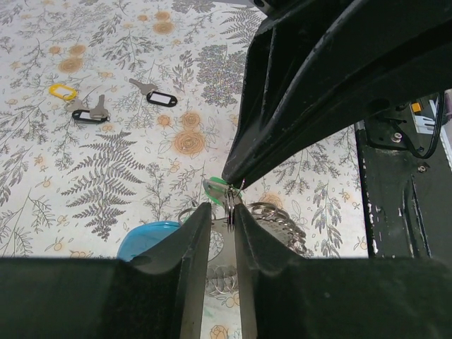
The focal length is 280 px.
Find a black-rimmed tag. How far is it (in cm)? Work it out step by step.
Location: (156, 98)
Endpoints: (146, 95), (176, 102)
Apparent size = √((176 − 146)² + (102 − 95)²) = 31 px
Real size ≈ 4.8 cm
Depth = focal length × real size / apparent size = 280 × 4.8 / 31 = 43.4 cm
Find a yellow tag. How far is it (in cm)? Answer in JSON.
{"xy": [66, 93], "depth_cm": 41.8}
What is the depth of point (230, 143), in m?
0.382
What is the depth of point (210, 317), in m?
0.270
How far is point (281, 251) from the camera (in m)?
0.083
